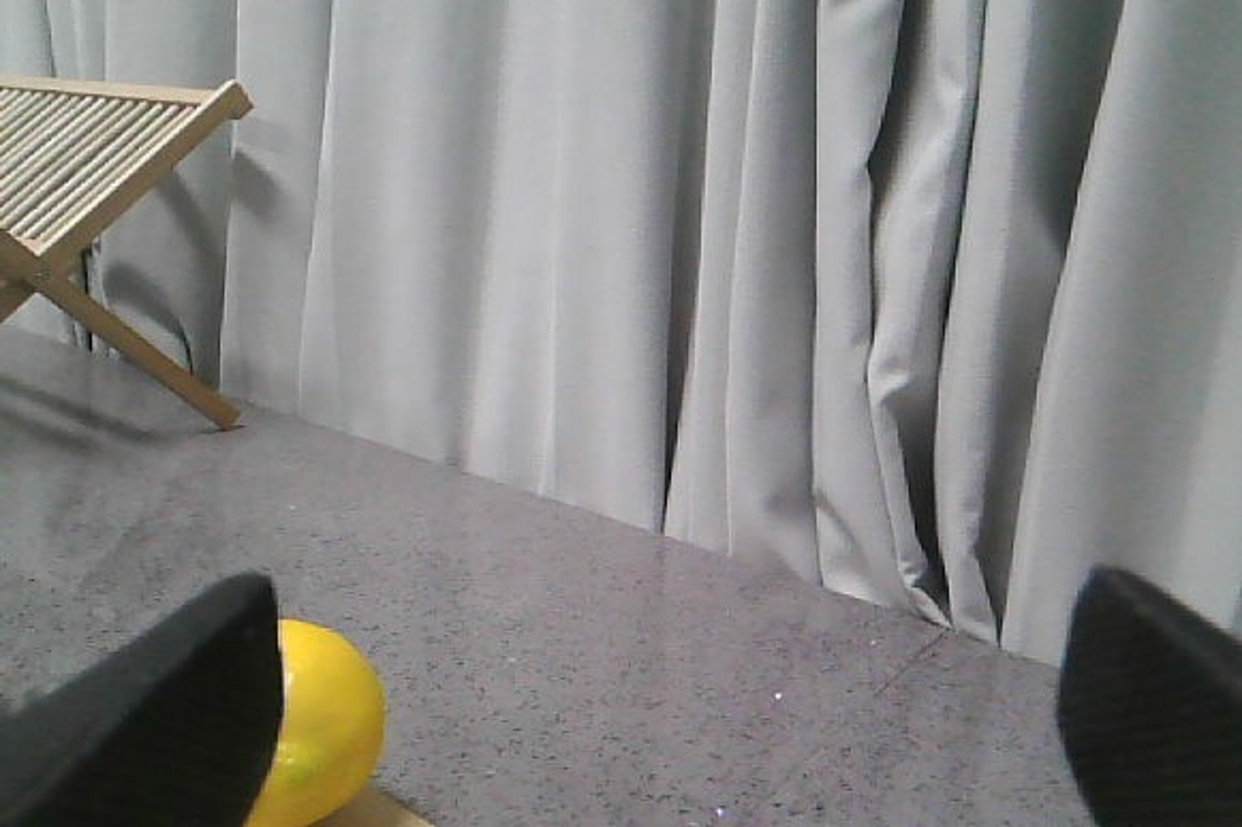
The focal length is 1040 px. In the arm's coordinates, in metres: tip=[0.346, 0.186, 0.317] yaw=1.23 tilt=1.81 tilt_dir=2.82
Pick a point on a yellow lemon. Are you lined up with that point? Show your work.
Yellow lemon: pixel (330, 740)
Going straight down, the gripper lands: below the image
Gap right in the image ≈ -0.103 m
Gap up in the image ≈ 0.192 m
Image right, in the arm's axes = (cos(yaw), sin(yaw)) = (cos(1.23), sin(1.23)) = (0.334, 0.942)
Image up, in the arm's axes = (-sin(yaw), cos(yaw)) = (-0.942, 0.334)
Move = gap right · image right + gap up · image up = -0.103 · (0.334, 0.942) + 0.192 · (-0.942, 0.334) = (-0.215, -0.033) m
Target = tip + move = (0.346, 0.186) + (-0.215, -0.033) = (0.131, 0.153) m
Length of the move = √((-0.215)² + (-0.033)²) = 0.218 m
Lined up (within 0.02 m)? 0.218 ≥ 0.02, so no
